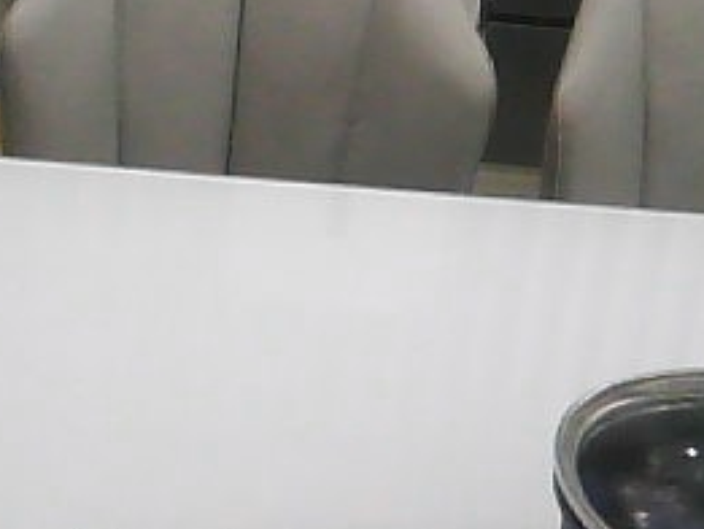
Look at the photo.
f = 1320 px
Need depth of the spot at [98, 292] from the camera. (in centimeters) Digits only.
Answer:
68.6
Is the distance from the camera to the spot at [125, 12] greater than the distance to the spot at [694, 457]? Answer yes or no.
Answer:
Yes
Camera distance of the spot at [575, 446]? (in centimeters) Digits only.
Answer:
38.2
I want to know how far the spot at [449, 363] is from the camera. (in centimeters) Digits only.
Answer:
65.6
